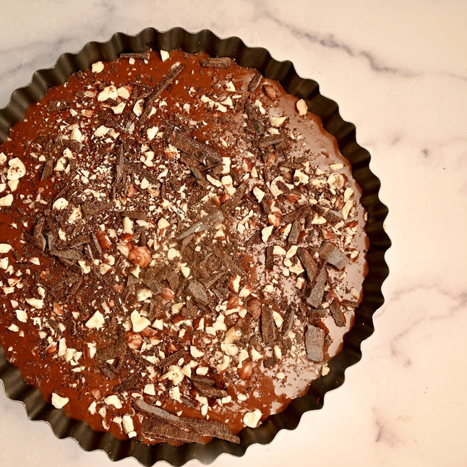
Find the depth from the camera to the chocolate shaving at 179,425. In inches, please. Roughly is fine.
12 in.
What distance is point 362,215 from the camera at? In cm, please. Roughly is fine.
32 cm.
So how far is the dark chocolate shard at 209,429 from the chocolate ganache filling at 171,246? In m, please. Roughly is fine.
0.11 m.
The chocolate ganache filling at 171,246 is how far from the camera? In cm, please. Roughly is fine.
31 cm.
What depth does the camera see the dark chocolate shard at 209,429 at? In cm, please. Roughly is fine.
31 cm.
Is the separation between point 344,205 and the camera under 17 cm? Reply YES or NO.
NO.
